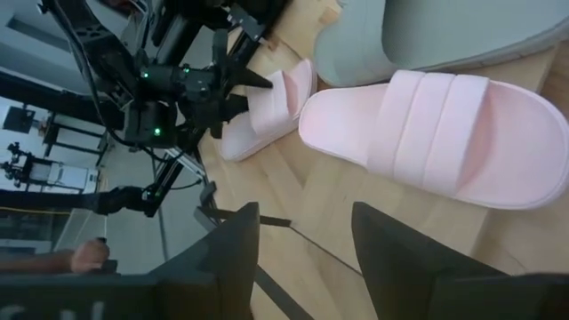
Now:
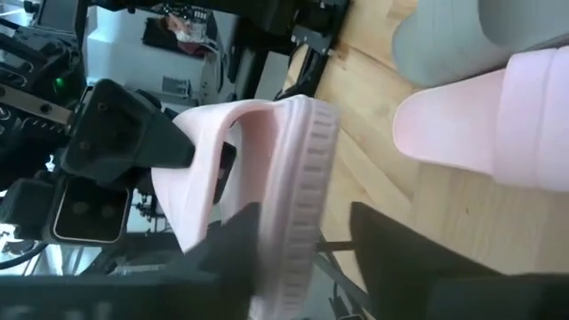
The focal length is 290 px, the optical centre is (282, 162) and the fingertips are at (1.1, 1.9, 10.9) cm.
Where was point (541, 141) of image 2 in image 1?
[400, 145]
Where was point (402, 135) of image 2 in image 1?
[307, 126]
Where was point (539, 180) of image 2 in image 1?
[394, 175]
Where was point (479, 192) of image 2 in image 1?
[356, 182]
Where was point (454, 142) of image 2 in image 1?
[344, 136]
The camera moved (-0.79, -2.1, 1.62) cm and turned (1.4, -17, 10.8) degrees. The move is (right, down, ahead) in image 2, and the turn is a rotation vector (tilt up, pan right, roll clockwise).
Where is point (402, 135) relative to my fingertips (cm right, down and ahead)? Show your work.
Same point in image 1: (307, 126)
Lens distortion: small
Corrected for the turn = (307, 126) rotated by (-1.4, 17, -10.8) degrees = (391, 118)
Shift in y = 118 - 135 = -17 px
Pixels from centre = 118 - 162 = -44 px
Depth = (focal length * move down - pixels from centre * move ahead) / shift = (290 * (-2.1) - (-44) * 1.62) / (-17) = (-609 - (-71.28)) / (-17) = -537.72 / (-17) = 31.6 cm
Right of the camera = (x - centre x) * depth / focal length = (402 - 282) * 31.6 / 290 = 13.1 cm
Down from the camera = (y - centre y) * depth / focal length = (135 - 162) * 31.6 / 290 = -2.9 cm
Offset = (right, down, depth) - fingertips = (13.1, -2.9, 31.6) - (1.1, 1.9, 10.9) = (12.0, -4.8, 20.7) cm
Would closing now pinch that exact spot? no
